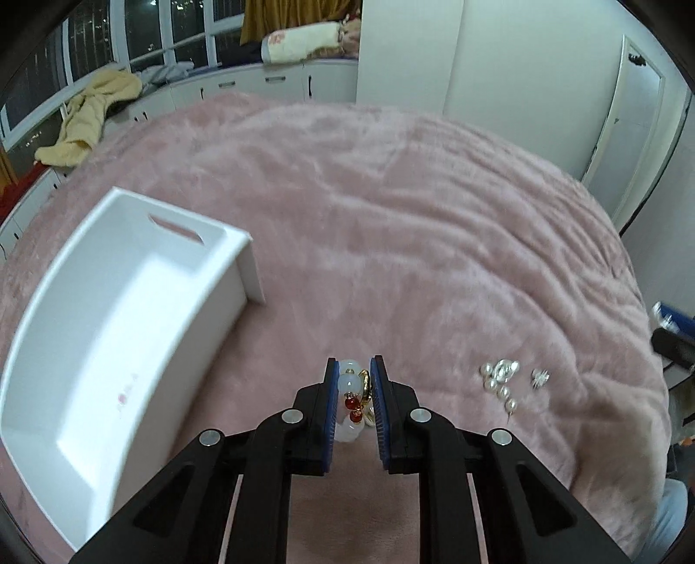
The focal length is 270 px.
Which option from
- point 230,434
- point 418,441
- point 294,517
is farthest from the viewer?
point 230,434

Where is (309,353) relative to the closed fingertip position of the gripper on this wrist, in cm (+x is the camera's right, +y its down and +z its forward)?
(-3.5, 1.2, 9.0)

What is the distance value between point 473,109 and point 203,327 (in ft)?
4.268

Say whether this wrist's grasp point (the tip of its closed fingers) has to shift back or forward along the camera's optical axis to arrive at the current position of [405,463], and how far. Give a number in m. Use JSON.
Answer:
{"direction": "back", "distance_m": 0.064}

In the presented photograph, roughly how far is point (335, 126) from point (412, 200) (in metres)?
0.275

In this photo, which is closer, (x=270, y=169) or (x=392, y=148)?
(x=270, y=169)

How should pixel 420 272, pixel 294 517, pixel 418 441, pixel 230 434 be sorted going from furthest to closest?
pixel 420 272 > pixel 230 434 > pixel 294 517 > pixel 418 441

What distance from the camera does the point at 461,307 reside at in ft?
0.806

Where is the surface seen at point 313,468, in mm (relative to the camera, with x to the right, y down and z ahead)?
(-11, 50, 66)

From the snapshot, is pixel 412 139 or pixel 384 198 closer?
pixel 384 198

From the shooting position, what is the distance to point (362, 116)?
49.3cm

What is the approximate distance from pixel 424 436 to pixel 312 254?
9.12 inches

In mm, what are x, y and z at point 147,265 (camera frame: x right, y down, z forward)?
(-239, -39, 246)

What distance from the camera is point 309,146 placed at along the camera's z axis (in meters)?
0.405

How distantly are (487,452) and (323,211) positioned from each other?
303 mm

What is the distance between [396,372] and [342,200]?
0.735ft

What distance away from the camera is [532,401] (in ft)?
0.645

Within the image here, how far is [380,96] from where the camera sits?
0.891 metres

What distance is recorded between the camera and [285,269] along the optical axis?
0.264 meters

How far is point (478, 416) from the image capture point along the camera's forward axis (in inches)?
7.59

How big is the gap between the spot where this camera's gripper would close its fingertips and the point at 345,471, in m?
0.102

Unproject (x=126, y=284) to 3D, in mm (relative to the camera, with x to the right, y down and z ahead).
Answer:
(-257, -17, 225)

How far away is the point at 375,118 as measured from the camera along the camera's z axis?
1.596 ft

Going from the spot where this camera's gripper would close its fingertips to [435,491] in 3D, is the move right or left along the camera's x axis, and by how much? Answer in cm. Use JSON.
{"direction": "right", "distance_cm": 2.0}

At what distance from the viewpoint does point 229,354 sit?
21.5 cm

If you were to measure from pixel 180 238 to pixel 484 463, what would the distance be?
26.6 centimetres

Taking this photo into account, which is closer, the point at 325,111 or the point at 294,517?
the point at 294,517
